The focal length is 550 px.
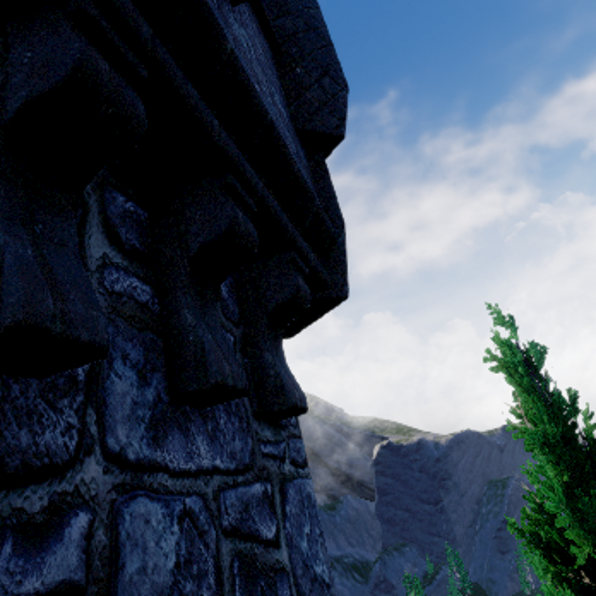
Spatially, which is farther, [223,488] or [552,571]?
[552,571]

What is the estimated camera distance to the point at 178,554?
184 centimetres

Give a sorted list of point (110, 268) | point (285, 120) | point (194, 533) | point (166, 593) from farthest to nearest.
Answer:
1. point (285, 120)
2. point (194, 533)
3. point (110, 268)
4. point (166, 593)

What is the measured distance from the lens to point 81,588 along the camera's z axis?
4.52 ft

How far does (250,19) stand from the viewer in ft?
11.9

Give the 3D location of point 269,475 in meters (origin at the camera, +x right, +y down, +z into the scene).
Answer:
(-0.14, 0.84, 2.88)

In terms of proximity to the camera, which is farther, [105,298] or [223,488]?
[223,488]

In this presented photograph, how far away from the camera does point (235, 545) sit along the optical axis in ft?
7.44

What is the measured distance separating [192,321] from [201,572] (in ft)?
2.66

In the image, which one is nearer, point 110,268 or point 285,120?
point 110,268

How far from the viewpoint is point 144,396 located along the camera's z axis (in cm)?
187

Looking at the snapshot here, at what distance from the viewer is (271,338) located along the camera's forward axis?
3.15 meters

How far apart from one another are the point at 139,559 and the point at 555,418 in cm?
644

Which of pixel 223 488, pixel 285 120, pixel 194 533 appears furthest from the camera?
pixel 285 120

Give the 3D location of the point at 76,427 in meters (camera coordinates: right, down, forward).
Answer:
(-0.57, 0.32, 1.49)

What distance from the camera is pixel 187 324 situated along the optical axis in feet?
6.84

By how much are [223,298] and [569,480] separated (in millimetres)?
5753

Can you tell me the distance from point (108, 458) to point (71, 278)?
547mm

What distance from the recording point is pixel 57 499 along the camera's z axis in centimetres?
136

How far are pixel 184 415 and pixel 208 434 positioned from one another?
0.21m

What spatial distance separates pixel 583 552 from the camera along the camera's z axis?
6.57 m

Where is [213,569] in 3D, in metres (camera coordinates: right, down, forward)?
(-0.29, 0.89, 2.04)

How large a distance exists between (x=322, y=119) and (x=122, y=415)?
11.0 feet
